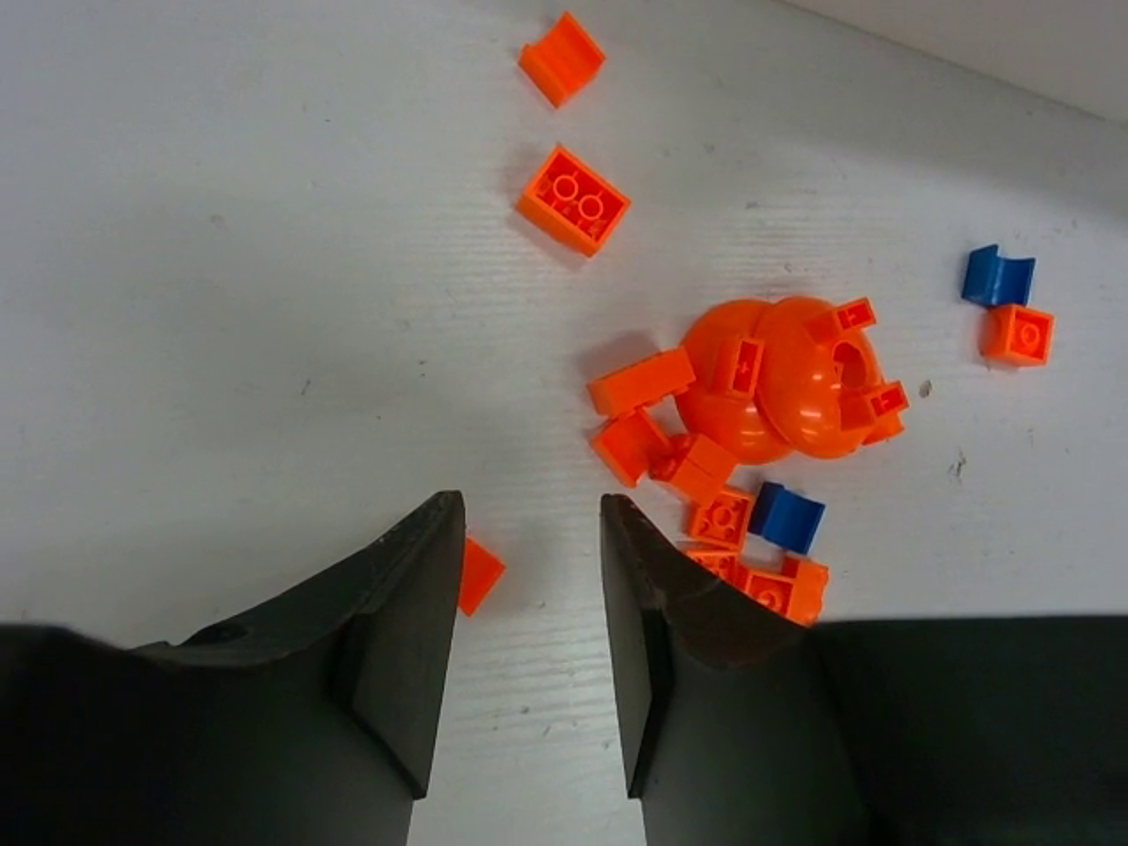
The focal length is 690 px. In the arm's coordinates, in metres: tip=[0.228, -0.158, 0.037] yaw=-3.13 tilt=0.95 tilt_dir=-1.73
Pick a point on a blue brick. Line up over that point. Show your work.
Blue brick: at (785, 519)
Spot straight below the gripper: (518, 499)
Gap right in the image: about 0.076 m
Gap up in the image: about -0.008 m
Image right, in the arm's axes = (cos(yaw), sin(yaw)) = (cos(-3.13), sin(-3.13)) = (-1.000, -0.012)
Image up, in the arm's axes = (-sin(yaw), cos(yaw)) = (0.012, -1.000)
Move = gap right * image right + gap up * image up = 0.076 * (-1.000, -0.012) + (-0.008) * (0.012, -1.000) = (-0.076, 0.007) m
Goal = tip + move = (0.228, -0.158) + (-0.076, 0.007) = (0.152, -0.151) m
Distance to move = sqrt((-0.076)^2 + 0.007^2) = 0.076 m
Lined up to begin with (within 0.02 m)? 0.076 >= 0.02, so no
